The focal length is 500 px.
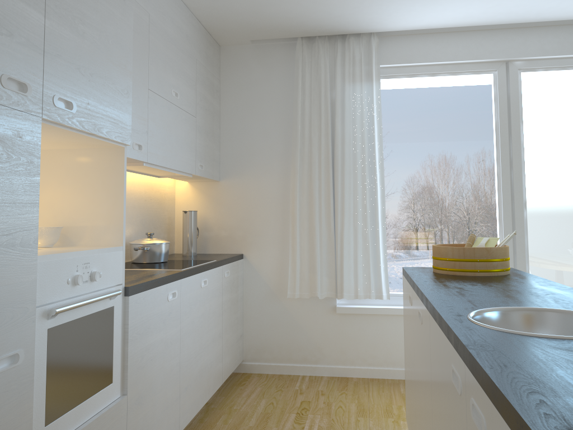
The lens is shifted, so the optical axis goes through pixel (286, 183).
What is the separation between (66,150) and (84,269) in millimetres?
623

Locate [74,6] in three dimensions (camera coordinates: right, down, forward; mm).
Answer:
(-740, -619, 1730)

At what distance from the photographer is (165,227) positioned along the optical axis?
13.1 feet

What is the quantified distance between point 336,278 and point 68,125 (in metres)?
2.61

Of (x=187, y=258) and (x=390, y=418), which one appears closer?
(x=390, y=418)

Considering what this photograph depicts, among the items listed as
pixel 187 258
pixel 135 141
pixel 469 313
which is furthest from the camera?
pixel 187 258

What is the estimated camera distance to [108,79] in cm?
195

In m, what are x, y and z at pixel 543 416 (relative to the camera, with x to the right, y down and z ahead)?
(0.36, 0.33, 0.69)

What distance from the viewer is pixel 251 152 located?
4111mm

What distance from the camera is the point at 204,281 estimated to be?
123 inches

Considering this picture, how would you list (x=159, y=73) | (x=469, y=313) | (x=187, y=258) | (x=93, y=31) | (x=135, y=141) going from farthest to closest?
(x=187, y=258), (x=159, y=73), (x=135, y=141), (x=93, y=31), (x=469, y=313)

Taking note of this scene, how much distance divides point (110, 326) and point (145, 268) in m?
0.88

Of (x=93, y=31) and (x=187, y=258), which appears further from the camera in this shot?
(x=187, y=258)

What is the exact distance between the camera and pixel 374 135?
12.8 ft

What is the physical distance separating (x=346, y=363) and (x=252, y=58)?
102 inches

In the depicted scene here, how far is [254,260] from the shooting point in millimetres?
4046

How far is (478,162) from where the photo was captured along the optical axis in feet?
12.8

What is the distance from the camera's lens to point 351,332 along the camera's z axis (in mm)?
3886

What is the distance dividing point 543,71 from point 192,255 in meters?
3.11

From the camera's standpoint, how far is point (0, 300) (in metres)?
1.35

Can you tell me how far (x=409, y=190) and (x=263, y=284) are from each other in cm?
141

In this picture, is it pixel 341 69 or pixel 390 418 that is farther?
pixel 341 69

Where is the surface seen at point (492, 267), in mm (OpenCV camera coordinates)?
(994, 404, 2394)
